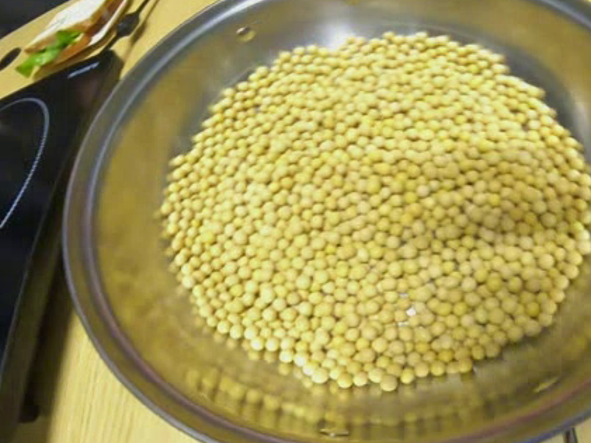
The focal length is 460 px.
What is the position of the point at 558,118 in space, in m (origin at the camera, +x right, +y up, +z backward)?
(0.136, 0.066, -0.207)

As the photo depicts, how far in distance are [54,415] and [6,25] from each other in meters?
0.79

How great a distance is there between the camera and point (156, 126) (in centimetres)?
26.3

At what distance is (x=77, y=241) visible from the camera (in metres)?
0.21

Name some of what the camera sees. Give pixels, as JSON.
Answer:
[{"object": "sandwich plate", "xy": [70, 28]}]

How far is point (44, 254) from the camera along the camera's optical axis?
0.823 ft

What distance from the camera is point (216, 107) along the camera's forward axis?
0.908ft

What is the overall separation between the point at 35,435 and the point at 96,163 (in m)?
0.20

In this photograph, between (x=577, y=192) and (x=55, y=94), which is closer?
(x=577, y=192)

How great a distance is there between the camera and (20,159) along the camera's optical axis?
31.0 cm

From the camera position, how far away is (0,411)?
7.72 inches

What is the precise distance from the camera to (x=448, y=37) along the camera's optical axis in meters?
0.25

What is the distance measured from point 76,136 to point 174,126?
0.08 meters

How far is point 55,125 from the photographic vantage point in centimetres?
31.2

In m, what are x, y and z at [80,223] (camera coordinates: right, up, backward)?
(-0.107, 0.002, -0.216)

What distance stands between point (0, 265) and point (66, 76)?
205 millimetres
